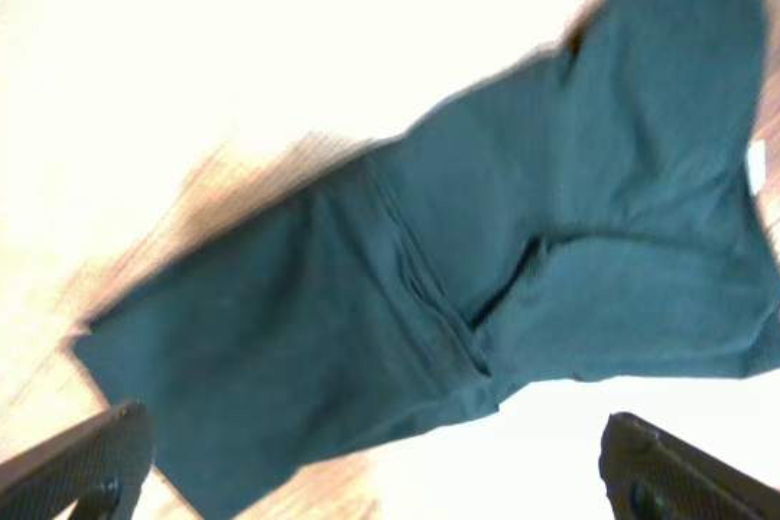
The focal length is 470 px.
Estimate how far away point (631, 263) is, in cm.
27.5
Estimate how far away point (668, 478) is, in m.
0.074
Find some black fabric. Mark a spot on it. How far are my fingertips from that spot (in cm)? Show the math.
Where the fingertips would meet: at (374, 427), depth ≈ 9.5 cm
Black fabric: at (530, 246), depth ≈ 27.1 cm
Ahead = object depth - fingertip depth = 27.1 - 9.5 = 17.6 cm
Right of the fingertips ≈ 8.8 cm
Down from the fingertips ≈ -4.2 cm
Distance = √(ahead² + right² + down²) = √(17.6² + 8.8² + (-4.2)²) = 20.1 cm
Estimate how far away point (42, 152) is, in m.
0.236
